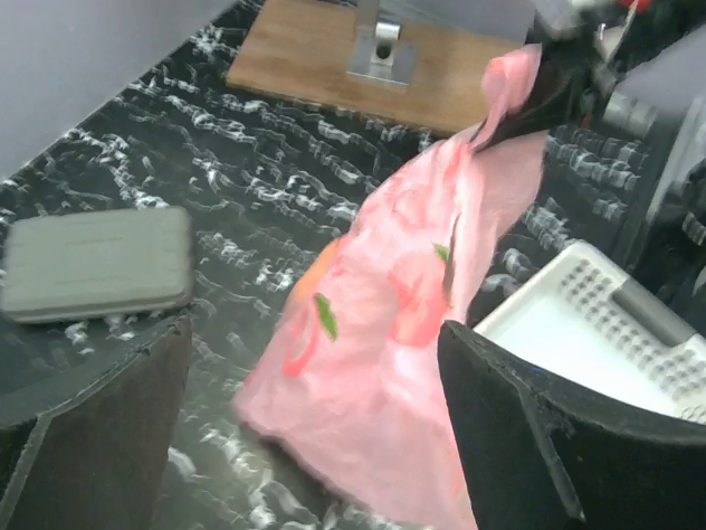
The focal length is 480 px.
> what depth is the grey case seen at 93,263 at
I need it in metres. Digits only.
0.53
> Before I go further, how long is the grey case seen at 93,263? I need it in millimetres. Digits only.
198
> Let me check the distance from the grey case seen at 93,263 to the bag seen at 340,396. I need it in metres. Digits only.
0.35
